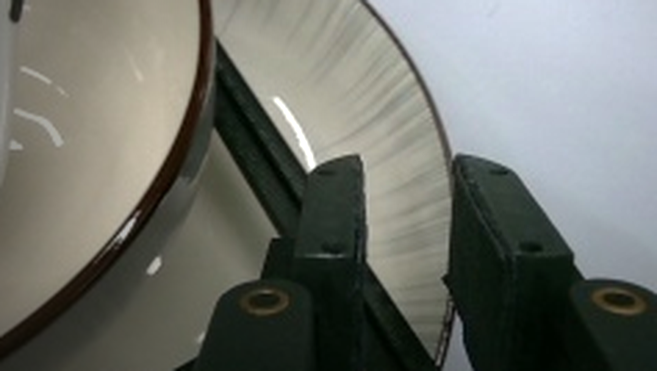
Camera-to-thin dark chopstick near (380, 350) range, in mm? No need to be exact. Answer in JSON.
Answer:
{"estimate_mm": 95}
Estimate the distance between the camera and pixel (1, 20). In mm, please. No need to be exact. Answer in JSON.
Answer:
{"estimate_mm": 110}
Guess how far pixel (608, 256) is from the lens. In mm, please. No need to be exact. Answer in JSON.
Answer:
{"estimate_mm": 160}
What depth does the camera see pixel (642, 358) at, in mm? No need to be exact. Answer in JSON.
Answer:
{"estimate_mm": 60}
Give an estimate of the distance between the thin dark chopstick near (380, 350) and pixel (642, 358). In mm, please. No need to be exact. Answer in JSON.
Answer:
{"estimate_mm": 43}
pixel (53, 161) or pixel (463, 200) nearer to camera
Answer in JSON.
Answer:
{"estimate": "pixel (463, 200)"}
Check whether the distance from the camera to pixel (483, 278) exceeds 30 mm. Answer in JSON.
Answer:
{"estimate": true}
